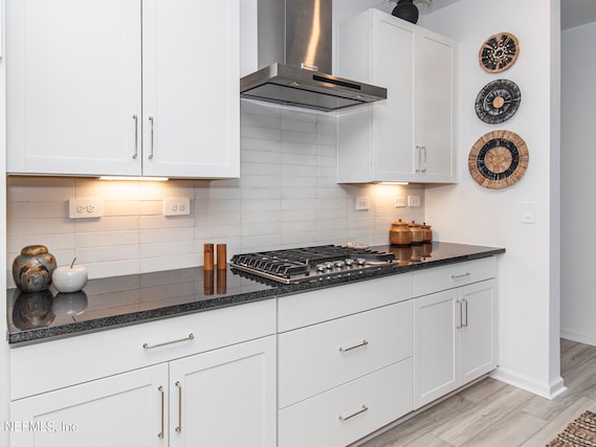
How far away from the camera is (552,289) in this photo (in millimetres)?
2774

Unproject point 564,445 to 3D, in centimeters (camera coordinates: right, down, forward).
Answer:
(136, 114, 218)

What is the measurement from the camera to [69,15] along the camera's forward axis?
1517mm

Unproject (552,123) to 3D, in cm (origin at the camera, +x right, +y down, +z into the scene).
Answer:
(163, -64, 272)

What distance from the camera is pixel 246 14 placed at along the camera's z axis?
2332 mm

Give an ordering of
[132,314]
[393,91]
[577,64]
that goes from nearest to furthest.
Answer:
[132,314] < [393,91] < [577,64]

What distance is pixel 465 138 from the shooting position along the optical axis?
3.14 m

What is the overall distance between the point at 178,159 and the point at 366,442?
5.58ft

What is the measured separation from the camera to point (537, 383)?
2781 millimetres

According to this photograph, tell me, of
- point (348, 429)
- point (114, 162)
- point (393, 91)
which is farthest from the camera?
point (393, 91)

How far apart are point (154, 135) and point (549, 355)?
8.96 feet

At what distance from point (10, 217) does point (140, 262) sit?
561 mm

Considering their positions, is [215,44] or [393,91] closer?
[215,44]

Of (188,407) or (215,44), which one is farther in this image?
(215,44)

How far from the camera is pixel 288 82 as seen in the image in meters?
2.02

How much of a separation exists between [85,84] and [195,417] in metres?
1.28

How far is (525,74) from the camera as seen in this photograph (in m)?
2.81

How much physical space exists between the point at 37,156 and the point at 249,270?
99cm

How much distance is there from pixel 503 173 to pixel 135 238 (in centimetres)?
239

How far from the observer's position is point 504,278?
9.67ft

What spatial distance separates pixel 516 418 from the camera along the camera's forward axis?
8.11 feet

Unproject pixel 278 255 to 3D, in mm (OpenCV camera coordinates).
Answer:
(-107, 174, 2279)

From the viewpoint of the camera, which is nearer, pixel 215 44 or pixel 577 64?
pixel 215 44
